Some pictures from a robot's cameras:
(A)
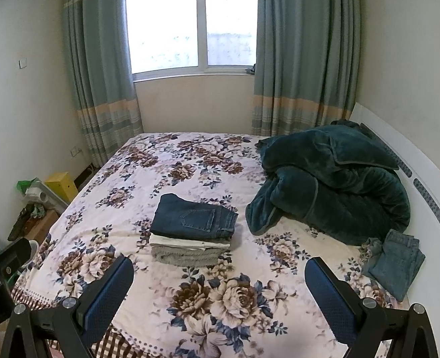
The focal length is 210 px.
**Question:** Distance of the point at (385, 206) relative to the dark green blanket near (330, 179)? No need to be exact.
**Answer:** 13 inches

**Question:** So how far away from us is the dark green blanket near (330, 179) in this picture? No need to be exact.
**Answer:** 33 inches

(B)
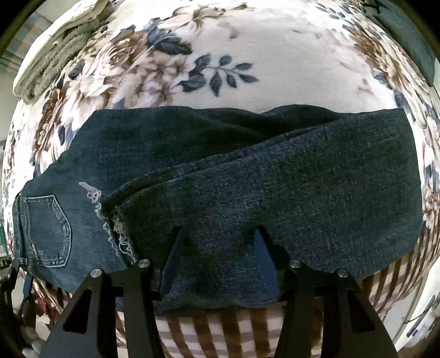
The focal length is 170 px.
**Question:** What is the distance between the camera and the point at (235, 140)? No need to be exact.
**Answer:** 5 inches

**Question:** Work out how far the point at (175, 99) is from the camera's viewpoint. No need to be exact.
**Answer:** 7 inches

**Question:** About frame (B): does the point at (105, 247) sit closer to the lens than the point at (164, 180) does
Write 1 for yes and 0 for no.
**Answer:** 0

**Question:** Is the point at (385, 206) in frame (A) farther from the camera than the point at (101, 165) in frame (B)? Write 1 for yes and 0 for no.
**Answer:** 1

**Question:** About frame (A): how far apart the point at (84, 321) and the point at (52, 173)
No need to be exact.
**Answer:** 92 inches

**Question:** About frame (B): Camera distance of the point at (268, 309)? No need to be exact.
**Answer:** 5 inches

